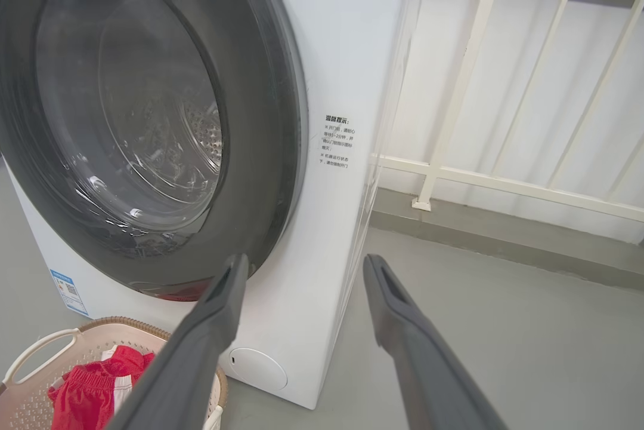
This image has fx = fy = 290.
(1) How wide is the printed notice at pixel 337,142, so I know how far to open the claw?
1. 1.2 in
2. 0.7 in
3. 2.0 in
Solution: 1. 1.2 in
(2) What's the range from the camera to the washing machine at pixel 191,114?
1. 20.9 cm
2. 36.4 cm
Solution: 2. 36.4 cm
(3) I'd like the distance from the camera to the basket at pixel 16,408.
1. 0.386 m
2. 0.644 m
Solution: 1. 0.386 m
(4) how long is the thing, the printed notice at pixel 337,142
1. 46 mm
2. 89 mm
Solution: 1. 46 mm
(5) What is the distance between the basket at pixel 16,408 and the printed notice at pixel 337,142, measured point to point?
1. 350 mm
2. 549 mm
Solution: 2. 549 mm
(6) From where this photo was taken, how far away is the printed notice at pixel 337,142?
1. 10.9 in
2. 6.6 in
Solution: 1. 10.9 in
